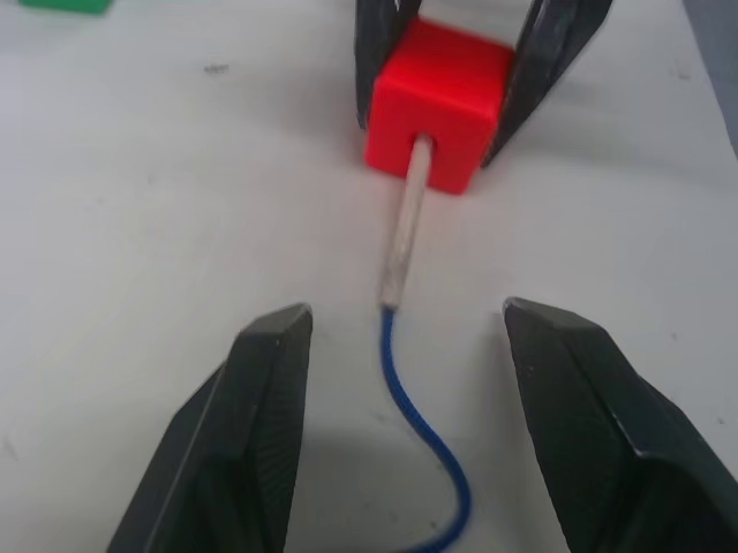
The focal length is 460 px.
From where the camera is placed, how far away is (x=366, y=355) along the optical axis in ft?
0.324

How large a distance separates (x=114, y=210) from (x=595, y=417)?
0.114 m

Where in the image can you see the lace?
(424, 431)

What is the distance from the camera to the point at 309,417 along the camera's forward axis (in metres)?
0.092

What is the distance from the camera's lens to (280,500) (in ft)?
0.219

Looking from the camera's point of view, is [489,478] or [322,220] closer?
[489,478]

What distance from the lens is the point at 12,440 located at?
0.086 m

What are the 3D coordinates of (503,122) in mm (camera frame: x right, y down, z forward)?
(32, -37, 109)

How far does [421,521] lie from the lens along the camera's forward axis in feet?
0.277

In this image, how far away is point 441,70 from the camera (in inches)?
4.07

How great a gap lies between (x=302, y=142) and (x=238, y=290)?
48 millimetres

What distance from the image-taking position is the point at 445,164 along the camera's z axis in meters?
0.113

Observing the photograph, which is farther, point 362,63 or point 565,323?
point 362,63

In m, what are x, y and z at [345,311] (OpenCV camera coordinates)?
(-0.005, 0.008, 0.103)

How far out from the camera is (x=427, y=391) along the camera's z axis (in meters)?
0.096

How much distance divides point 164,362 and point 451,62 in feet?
0.305
